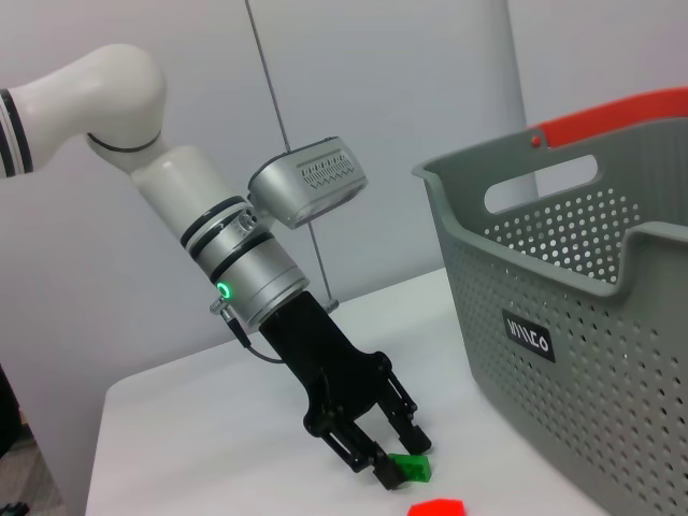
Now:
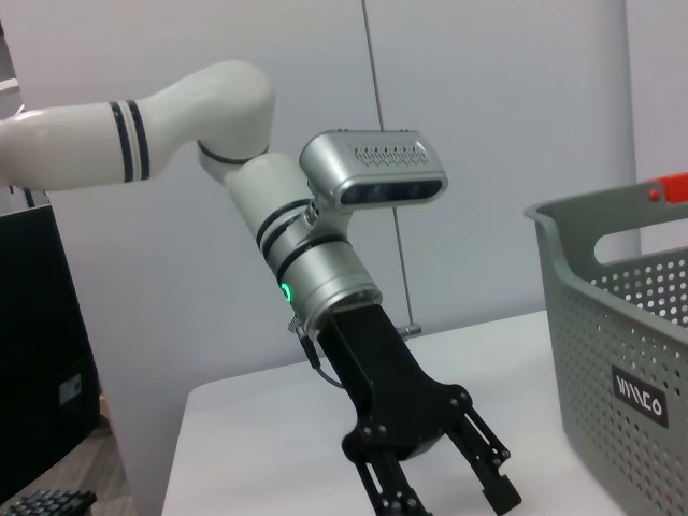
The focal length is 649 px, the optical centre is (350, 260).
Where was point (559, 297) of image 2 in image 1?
[452, 250]
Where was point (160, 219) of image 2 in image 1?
[52, 216]
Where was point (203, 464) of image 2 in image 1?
[125, 461]
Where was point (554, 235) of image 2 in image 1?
[439, 192]
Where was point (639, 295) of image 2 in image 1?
[531, 239]
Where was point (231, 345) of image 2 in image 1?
[146, 337]
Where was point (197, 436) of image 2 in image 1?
[117, 434]
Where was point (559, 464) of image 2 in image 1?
[471, 410]
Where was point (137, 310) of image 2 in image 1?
[40, 312]
